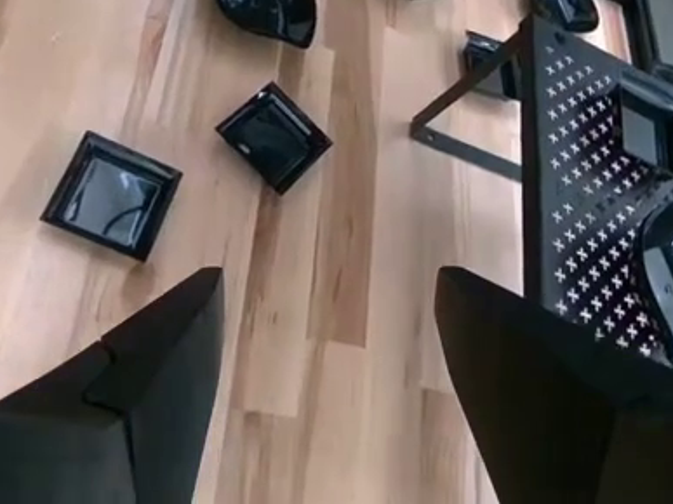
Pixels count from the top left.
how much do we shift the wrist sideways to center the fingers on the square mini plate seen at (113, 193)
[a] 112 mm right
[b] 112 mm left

[b]

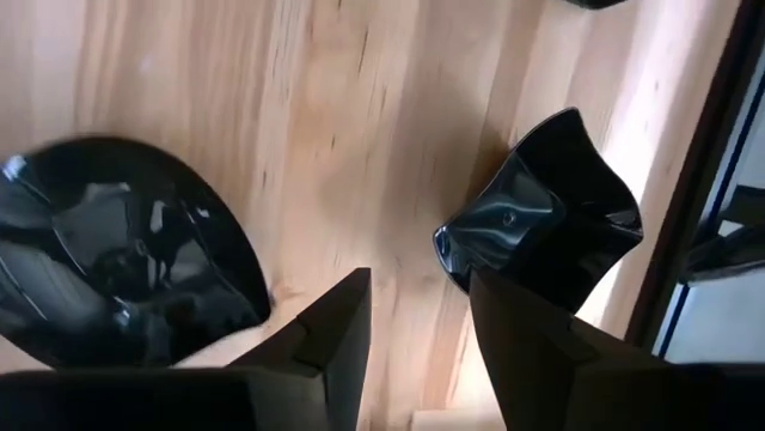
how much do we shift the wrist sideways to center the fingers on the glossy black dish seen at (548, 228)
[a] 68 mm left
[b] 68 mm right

[b]

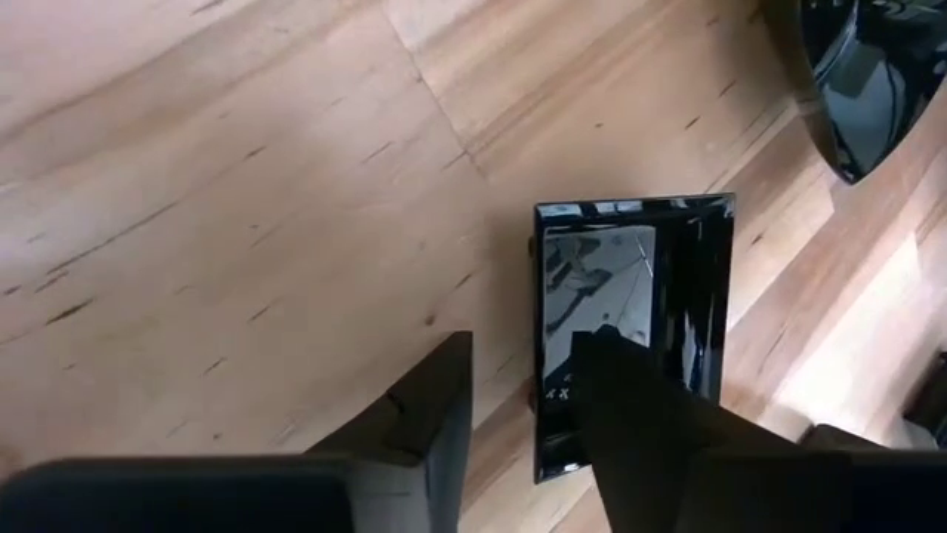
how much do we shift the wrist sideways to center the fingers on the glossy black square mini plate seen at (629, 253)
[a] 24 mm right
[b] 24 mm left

[a]

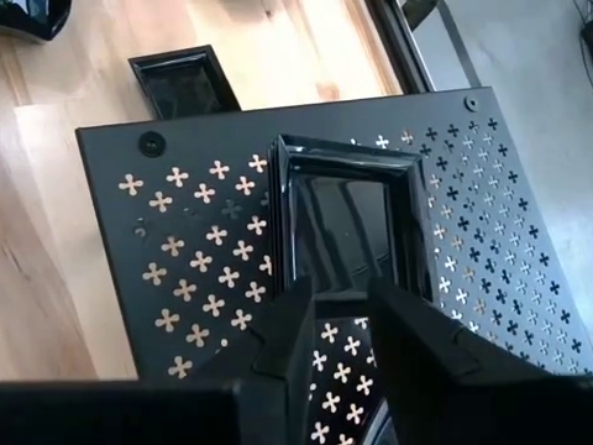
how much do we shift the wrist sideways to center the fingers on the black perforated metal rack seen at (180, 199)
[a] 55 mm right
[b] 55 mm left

[b]

